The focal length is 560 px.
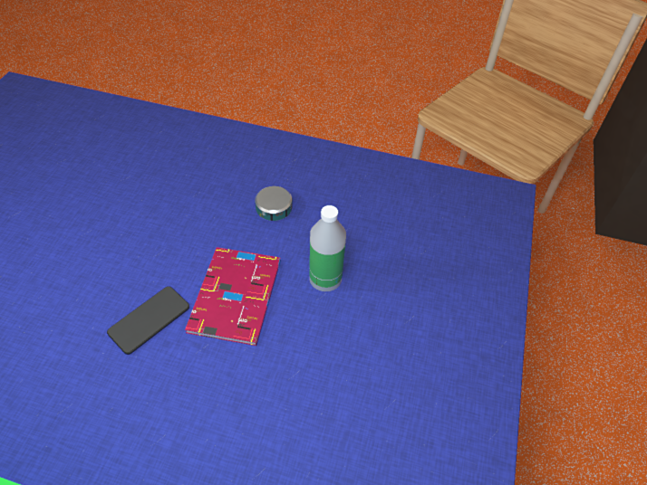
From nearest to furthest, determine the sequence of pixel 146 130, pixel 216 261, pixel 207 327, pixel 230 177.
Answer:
pixel 207 327 < pixel 216 261 < pixel 230 177 < pixel 146 130

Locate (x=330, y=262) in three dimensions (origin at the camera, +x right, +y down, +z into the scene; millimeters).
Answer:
(13, 40, 1092)

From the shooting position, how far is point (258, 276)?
3.846 feet

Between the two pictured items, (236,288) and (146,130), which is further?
(146,130)

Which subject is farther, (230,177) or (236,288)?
(230,177)

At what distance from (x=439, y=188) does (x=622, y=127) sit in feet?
3.864

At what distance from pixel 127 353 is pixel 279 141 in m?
0.670

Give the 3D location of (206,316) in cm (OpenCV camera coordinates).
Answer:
(-23.3, 14.6, 110.8)

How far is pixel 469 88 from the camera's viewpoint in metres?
1.936

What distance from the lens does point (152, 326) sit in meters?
1.095

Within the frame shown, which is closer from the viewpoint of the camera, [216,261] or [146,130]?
[216,261]

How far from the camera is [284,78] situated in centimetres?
271.1

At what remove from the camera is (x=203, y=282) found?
1158 millimetres

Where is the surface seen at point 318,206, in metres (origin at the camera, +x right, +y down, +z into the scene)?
(-0.012, -0.084, 1.318)

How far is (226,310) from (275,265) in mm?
147

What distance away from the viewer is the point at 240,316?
1111 millimetres

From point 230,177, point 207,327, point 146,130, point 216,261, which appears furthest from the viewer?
point 146,130

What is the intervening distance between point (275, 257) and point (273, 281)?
0.064 metres

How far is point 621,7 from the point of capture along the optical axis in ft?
5.226

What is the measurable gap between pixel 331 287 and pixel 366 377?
0.203 m

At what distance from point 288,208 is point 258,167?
180mm

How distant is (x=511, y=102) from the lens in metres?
1.892

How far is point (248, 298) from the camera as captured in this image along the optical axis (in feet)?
3.733
